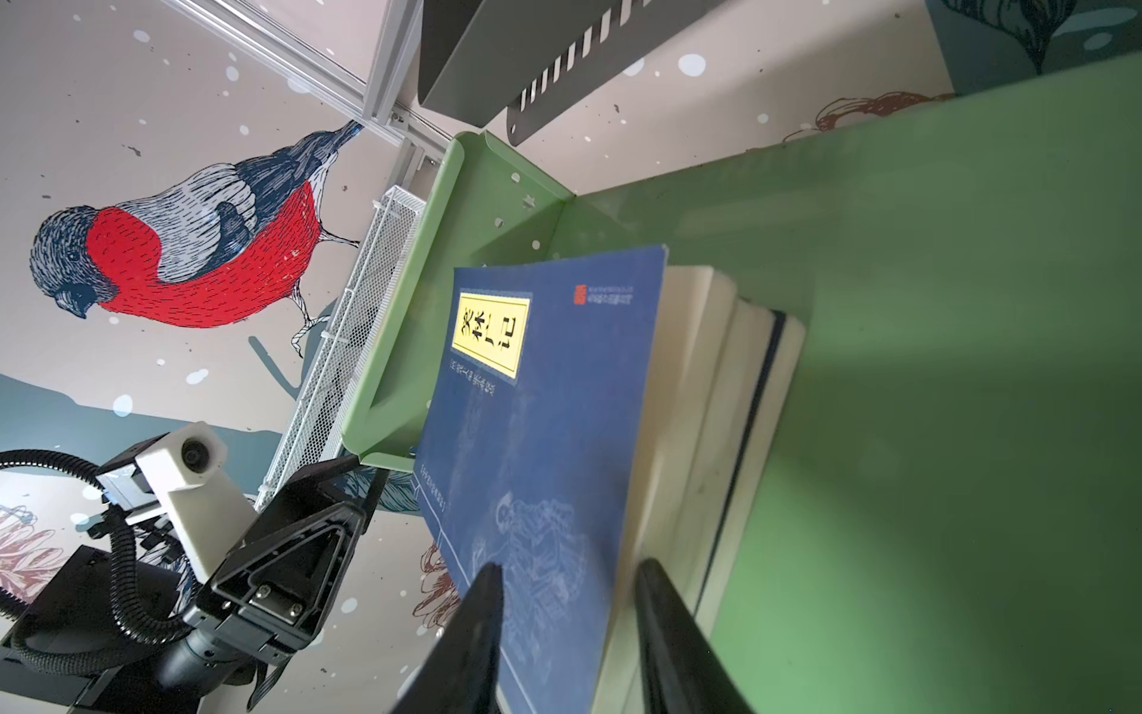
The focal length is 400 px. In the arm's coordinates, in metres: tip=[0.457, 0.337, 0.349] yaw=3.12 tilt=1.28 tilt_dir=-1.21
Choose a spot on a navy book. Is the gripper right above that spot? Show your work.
Navy book: at (525, 454)
Where the gripper would land: (591, 583)
Error right in the image ≈ -0.028 m
Error up in the image ≈ 0.039 m
Image right, in the arm's axes = (cos(yaw), sin(yaw)) = (cos(3.12), sin(3.12)) = (-1.000, 0.022)
Image up, in the arm's axes = (-sin(yaw), cos(yaw)) = (-0.022, -1.000)
Move = error right · image right + error up · image up = -0.028 · (-1.000, 0.022) + 0.039 · (-0.022, -1.000) = (0.027, -0.040) m
Target = tip + move = (0.457, 0.337) + (0.027, -0.040) = (0.484, 0.297) m
Length of the move = √(0.027² + (-0.040)²) = 0.048 m
Lined up (within 0.02 m)? 0.048 ≥ 0.02, so no
